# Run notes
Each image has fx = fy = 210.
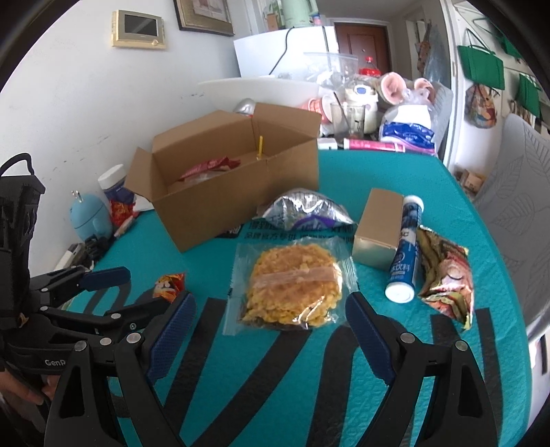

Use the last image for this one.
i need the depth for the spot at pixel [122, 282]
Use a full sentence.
The distance from the camera to the spot at pixel [122, 282] is 17.9 cm.

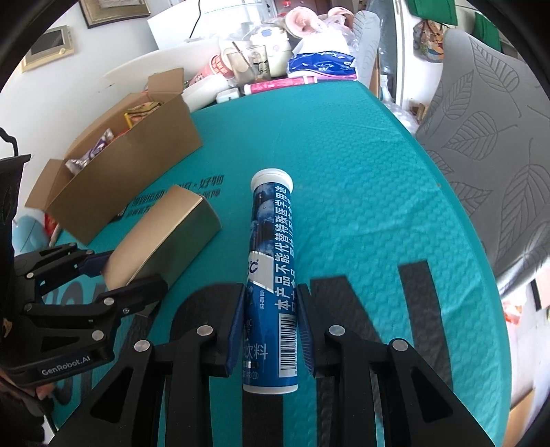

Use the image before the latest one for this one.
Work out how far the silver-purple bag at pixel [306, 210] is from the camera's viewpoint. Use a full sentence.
The camera is separated from the silver-purple bag at pixel [306, 210] by 23.7 cm.

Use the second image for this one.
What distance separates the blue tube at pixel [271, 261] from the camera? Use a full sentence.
The blue tube at pixel [271, 261] appears at a camera distance of 11.5 cm.

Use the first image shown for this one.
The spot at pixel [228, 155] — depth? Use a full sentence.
Seen from the camera, the spot at pixel [228, 155] lies at a depth of 45.8 cm.

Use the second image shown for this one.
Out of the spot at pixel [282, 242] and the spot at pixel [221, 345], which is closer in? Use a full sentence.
Of the spot at pixel [282, 242] and the spot at pixel [221, 345], nearest the camera position is the spot at pixel [221, 345].

